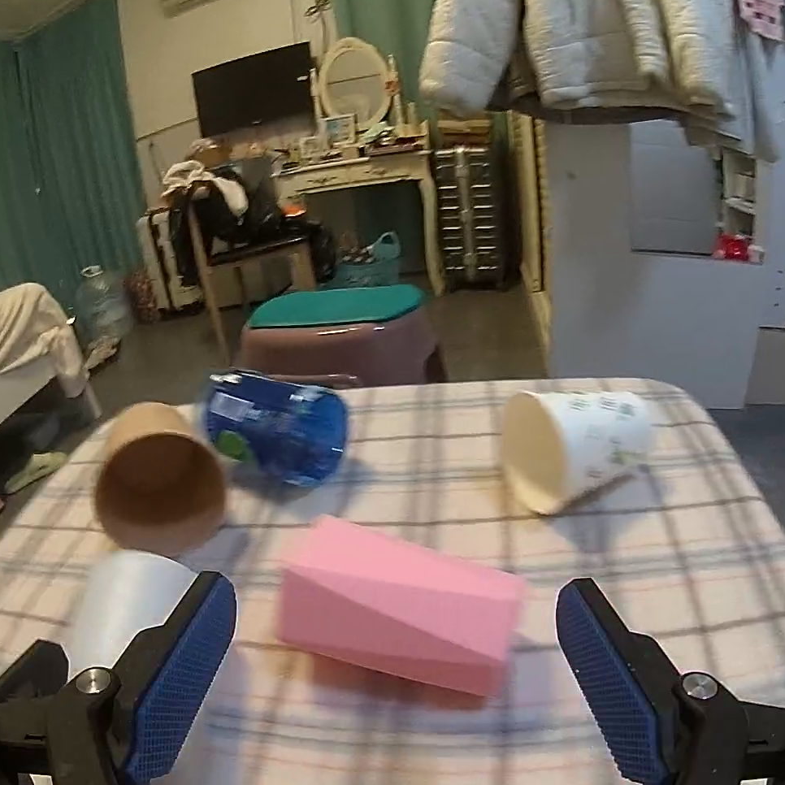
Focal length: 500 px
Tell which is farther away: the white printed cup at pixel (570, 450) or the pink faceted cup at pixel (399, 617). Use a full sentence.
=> Of the white printed cup at pixel (570, 450) and the pink faceted cup at pixel (399, 617), the more distant from the viewpoint is the white printed cup.
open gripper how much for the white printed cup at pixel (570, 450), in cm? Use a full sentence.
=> The white printed cup at pixel (570, 450) measures 6.2 centimetres across.
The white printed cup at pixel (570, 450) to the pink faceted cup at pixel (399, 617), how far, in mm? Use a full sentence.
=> A straight line from the white printed cup at pixel (570, 450) to the pink faceted cup at pixel (399, 617) would be 129 millimetres long.
